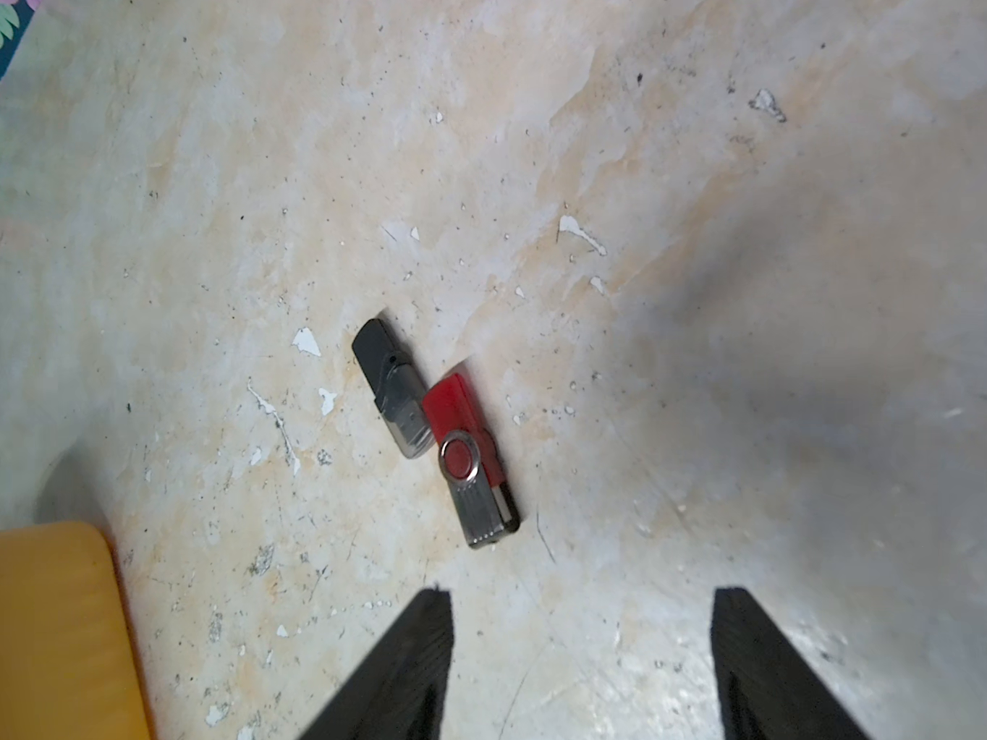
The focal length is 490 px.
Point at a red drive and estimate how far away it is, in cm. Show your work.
Position in the image: (469, 461)
Edges: (440, 467), (496, 450)
Apparent size = sqrt((496 - 440)**2 + (467 - 450)**2) = 59 px
Actual size ~ 2.0 cm
Distance = focal length * actual size / apparent size = 490 * 2.0 / 59 = 16.6 cm
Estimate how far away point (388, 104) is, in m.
0.205
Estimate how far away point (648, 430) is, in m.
0.146
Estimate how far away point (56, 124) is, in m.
0.380
